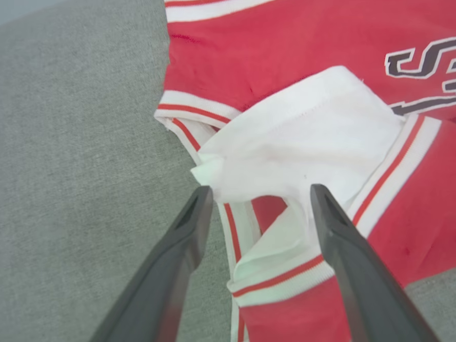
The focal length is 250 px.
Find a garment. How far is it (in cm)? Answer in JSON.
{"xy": [448, 188], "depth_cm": 15.4}
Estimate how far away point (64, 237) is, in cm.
17.0
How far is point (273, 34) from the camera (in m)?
0.198
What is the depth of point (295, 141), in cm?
15.9
